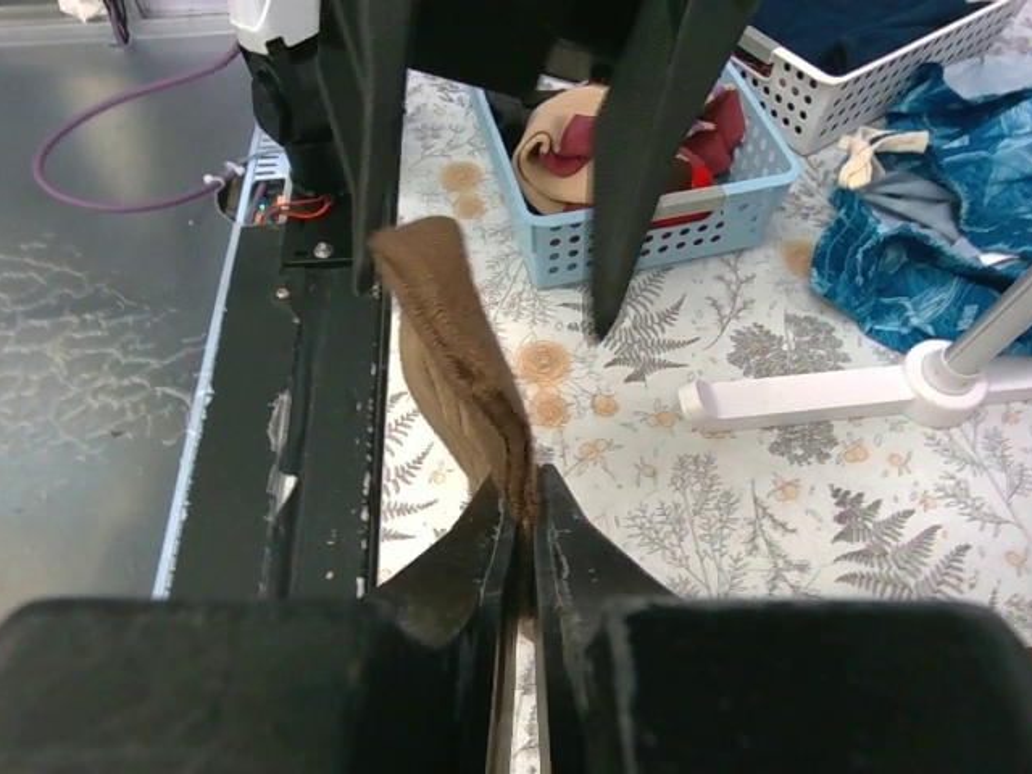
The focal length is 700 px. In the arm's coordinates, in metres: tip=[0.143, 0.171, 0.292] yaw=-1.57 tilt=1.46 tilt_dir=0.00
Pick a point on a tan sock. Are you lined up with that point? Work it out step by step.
Tan sock: at (445, 347)
Spot straight below the gripper: (526, 480)
Offset right in the picture: about -0.015 m
Offset up in the picture: about 0.010 m
Picture right, in the arm's axes = (cos(yaw), sin(yaw)) = (cos(-1.57), sin(-1.57)) = (0.001, -1.000)
Picture up, in the arm's axes = (-sin(yaw), cos(yaw)) = (1.000, 0.001)
Move = offset right * picture right + offset up * picture up = -0.015 * (0.001, -1.000) + 0.010 * (1.000, 0.001) = (0.010, 0.015) m
Goal = tip + move = (0.143, 0.171) + (0.010, 0.015) = (0.153, 0.186) m
Length of the move = sqrt(0.010^2 + 0.015^2) = 0.018 m
Lined up (within 0.02 m)? 0.018 < 0.02, so yes
